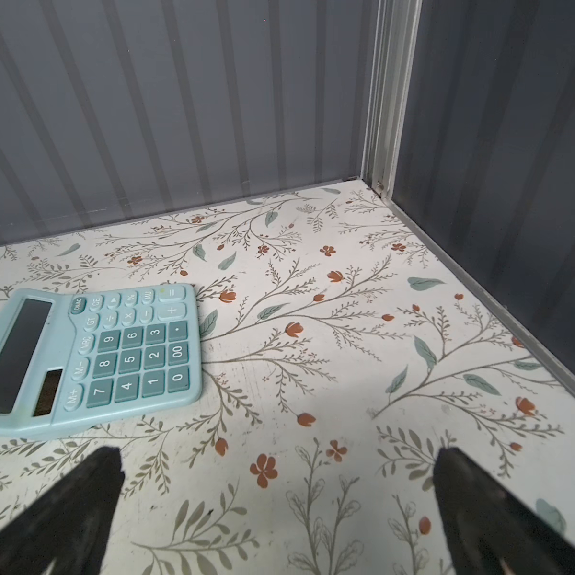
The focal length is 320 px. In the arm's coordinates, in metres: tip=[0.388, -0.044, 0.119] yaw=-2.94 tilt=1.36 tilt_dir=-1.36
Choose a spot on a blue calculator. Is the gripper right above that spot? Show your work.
Blue calculator: pixel (86, 360)
Going straight down, the gripper lands at: (287, 567)
Gap right in the picture ≈ -0.141 m
Gap up in the picture ≈ 0.108 m
Picture right, in the arm's axes = (cos(yaw), sin(yaw)) = (cos(-2.94), sin(-2.94)) = (-0.980, -0.200)
Picture up, in the arm's axes = (-sin(yaw), cos(yaw)) = (0.200, -0.980)
Move = gap right * picture right + gap up * picture up = -0.141 * (-0.980, -0.200) + 0.108 * (0.200, -0.980) = (0.160, -0.078) m
New position = tip + move = (0.388, -0.044) + (0.160, -0.078) = (0.548, -0.122) m
Distance to move = sqrt(0.160^2 + (-0.078)^2) = 0.178 m
Lined up (within 0.02 m)? 0.178 >= 0.02, so no
